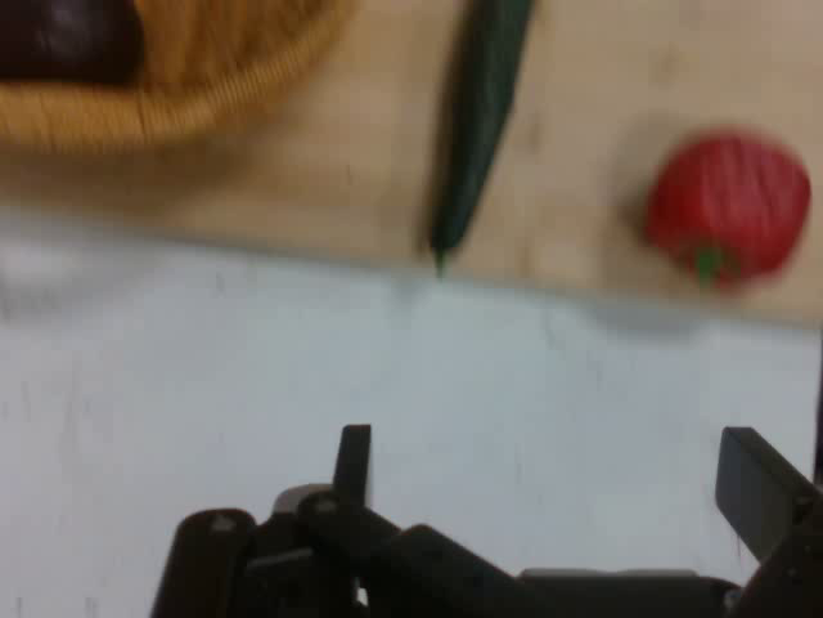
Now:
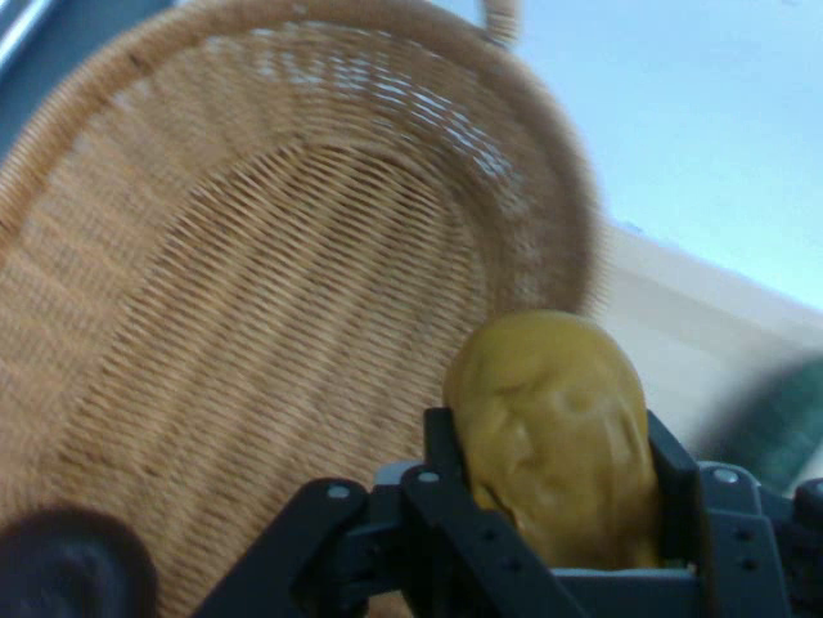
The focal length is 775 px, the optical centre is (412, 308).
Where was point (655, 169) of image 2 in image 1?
out of view
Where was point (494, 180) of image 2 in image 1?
out of view
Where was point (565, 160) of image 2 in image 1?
out of view
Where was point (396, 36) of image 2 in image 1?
out of view
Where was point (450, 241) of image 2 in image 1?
out of view
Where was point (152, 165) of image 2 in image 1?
out of view
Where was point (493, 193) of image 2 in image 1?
out of view
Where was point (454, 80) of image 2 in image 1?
out of view
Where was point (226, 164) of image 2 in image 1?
out of view
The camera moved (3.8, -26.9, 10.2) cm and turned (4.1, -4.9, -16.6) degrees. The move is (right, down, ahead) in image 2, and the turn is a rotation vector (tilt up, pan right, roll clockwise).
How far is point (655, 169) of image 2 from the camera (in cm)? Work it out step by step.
Same point in image 1: out of view, so can't triangulate
Estimated depth ≈ 40.9 cm
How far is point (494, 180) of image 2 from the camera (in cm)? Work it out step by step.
Same point in image 1: out of view, so can't triangulate
Estimated depth ≈ 38.0 cm
